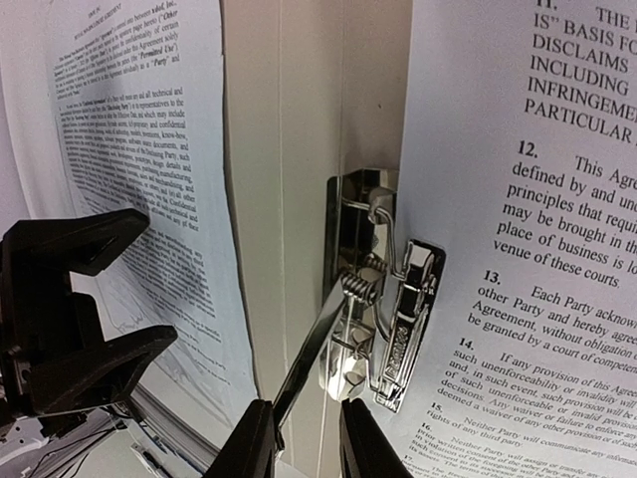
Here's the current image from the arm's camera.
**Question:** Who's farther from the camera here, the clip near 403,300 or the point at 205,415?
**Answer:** The point at 205,415

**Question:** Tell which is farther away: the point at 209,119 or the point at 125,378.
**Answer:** The point at 125,378

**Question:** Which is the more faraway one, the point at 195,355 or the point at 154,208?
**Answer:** The point at 195,355

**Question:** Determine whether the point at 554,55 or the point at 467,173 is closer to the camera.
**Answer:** The point at 554,55

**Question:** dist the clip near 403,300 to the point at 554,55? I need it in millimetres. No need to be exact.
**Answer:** 71 mm

